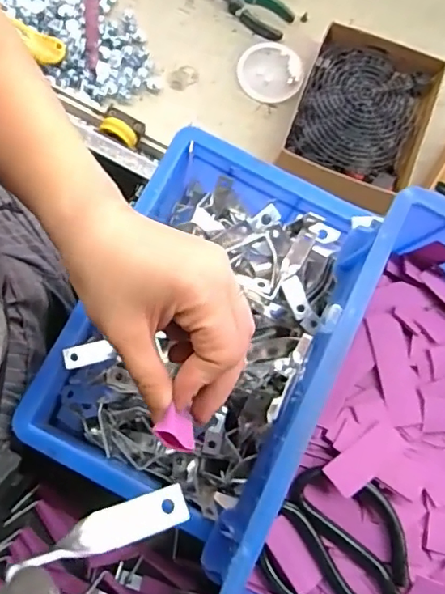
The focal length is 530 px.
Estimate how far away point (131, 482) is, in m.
0.393
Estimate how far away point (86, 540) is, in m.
0.209
